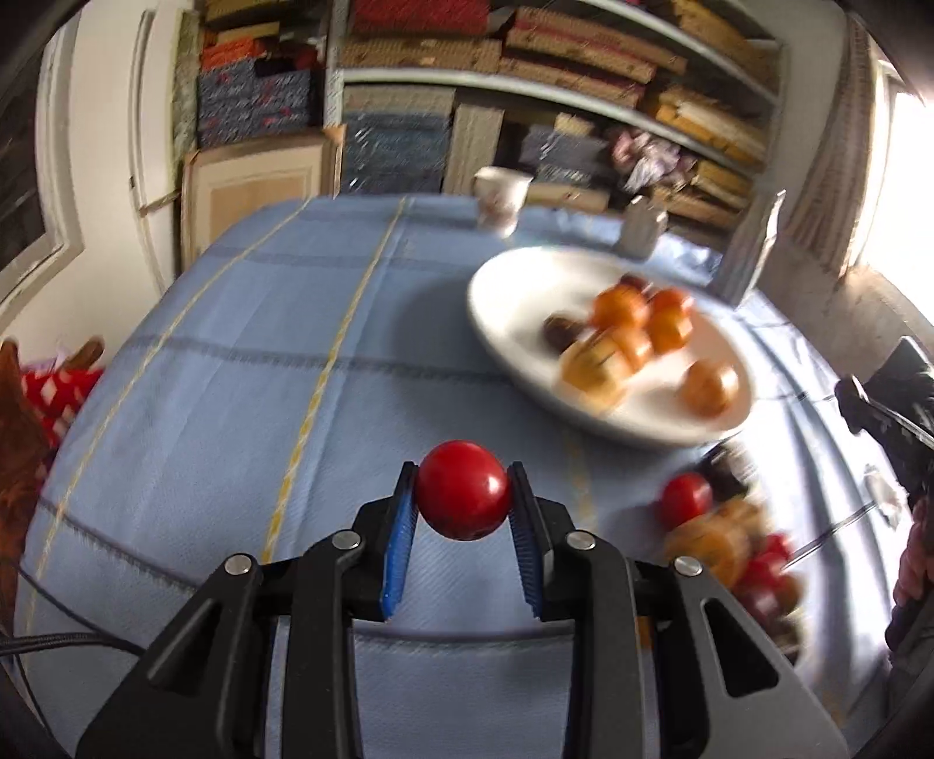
Answer true or false: the red tomato at <462, 486> is to the left of the small orange at <617, 306>.
Answer: true
Suppose both were swapped for identical balls at the same spots. Which ball would appear larger, the red tomato at <462, 486> or the small orange at <617, 306>?
Answer: the red tomato
To bring the red tomato at <462, 486> horizontally closer to the small orange at <617, 306>, is moving it rightward in the image the wrong way?
Answer: no
Which is safer from a crop that removes the top part of the photo, the red tomato at <462, 486> or the small orange at <617, 306>?
Answer: the red tomato
